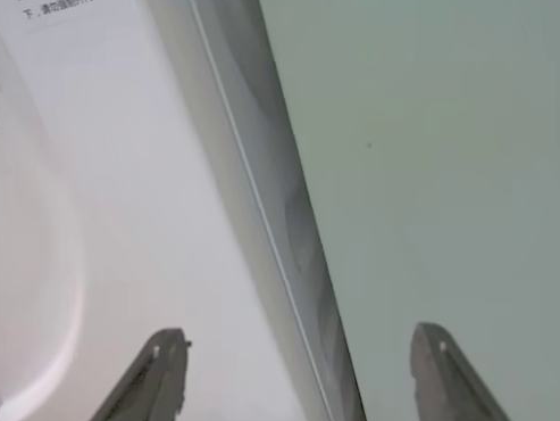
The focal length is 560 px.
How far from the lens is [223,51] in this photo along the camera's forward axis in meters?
0.242

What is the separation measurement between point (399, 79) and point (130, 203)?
13.5 centimetres

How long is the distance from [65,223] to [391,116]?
0.174 meters

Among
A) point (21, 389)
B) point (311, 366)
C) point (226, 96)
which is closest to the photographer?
point (226, 96)

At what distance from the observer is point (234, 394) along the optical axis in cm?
34.2

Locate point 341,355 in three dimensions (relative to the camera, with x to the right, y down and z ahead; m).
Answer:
(0.039, 0.094, 0.348)

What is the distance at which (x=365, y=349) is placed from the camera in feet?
1.039

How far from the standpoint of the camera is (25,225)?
30.4 centimetres

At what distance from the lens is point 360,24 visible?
0.713 feet

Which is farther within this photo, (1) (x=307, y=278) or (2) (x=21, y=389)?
(2) (x=21, y=389)

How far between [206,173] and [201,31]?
6.0 centimetres

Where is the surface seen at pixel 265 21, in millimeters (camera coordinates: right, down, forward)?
(-6, -72, 219)

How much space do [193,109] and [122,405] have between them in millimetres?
173

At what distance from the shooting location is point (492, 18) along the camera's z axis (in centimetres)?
21.2

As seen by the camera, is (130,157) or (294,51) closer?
(294,51)

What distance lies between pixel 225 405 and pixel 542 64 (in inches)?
10.42

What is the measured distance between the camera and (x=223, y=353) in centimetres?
32.2

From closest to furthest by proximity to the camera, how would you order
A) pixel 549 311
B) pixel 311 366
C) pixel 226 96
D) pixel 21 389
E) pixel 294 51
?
pixel 294 51, pixel 226 96, pixel 549 311, pixel 311 366, pixel 21 389

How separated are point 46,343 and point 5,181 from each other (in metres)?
0.119

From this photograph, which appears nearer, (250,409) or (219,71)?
(219,71)

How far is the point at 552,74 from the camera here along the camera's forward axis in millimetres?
222

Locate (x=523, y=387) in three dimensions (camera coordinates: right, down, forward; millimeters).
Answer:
(148, 108, 326)

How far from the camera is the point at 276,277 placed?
300 mm
